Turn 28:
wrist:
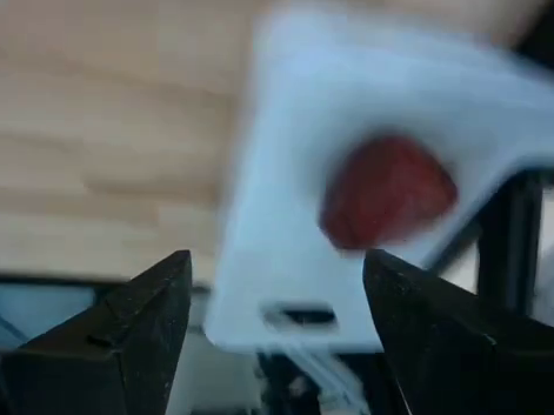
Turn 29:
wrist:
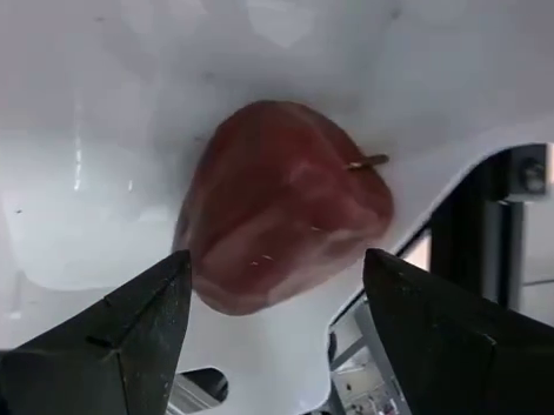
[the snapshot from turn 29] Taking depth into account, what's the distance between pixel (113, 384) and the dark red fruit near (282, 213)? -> Around 71 millimeters.
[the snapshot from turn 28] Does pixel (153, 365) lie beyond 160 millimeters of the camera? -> no
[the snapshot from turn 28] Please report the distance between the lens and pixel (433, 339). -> I'd say 76 millimeters.
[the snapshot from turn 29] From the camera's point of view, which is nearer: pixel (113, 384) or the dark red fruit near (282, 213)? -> Pixel (113, 384) is closer.
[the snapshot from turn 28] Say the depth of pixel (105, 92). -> The camera is 210 millimeters from pixel (105, 92).
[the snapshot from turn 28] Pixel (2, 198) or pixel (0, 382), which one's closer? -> Pixel (0, 382) sits closer.
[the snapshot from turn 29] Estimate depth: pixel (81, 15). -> The depth is 104 millimeters.
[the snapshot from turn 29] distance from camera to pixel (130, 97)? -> Its depth is about 128 millimeters.
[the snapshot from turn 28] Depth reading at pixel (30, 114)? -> Close to 213 millimeters.
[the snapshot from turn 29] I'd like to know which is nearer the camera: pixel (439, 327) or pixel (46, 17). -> Pixel (439, 327) sits closer.
